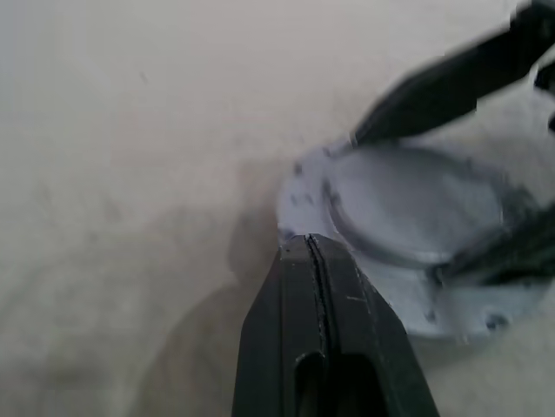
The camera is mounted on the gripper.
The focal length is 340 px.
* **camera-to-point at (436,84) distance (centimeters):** 12.7
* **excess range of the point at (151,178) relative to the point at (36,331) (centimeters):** 5.5
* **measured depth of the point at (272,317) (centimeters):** 6.4
